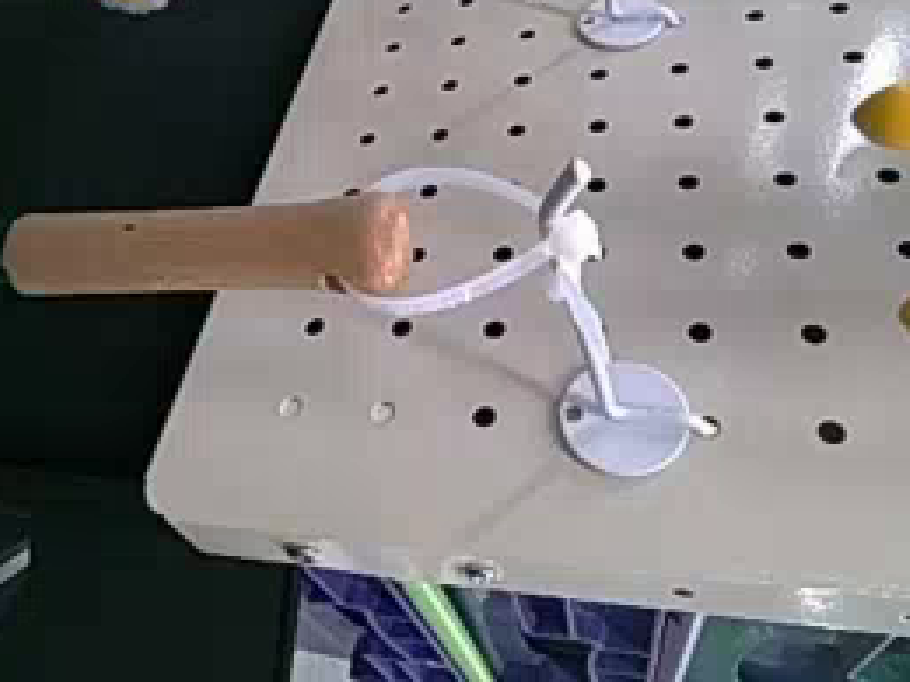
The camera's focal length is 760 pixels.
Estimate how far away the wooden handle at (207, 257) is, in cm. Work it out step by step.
Actual span ≈ 1.5 cm
Opposite edges: (207, 213), (208, 290)
Apparent span = √((208 − 207)² + (290 − 213)²) = 77 px
Distance from the camera = focal length × actual span / apparent span = 760 × 1.5 / 77 = 14.8 cm
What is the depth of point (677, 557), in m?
0.18
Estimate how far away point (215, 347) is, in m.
0.25
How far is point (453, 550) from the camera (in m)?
0.19
